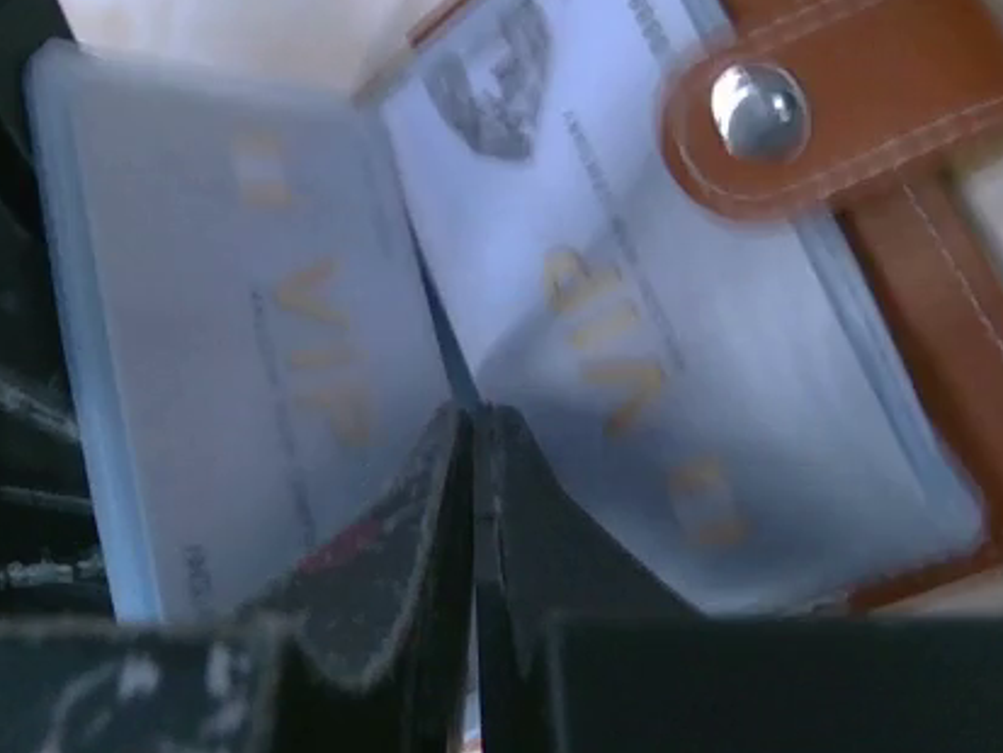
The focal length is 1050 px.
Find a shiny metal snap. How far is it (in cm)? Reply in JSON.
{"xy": [758, 100], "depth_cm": 11.6}
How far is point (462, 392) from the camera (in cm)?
16.1
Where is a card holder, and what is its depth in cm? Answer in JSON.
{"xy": [887, 42], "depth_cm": 11.1}
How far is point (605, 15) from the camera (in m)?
0.14
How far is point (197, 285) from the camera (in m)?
0.13
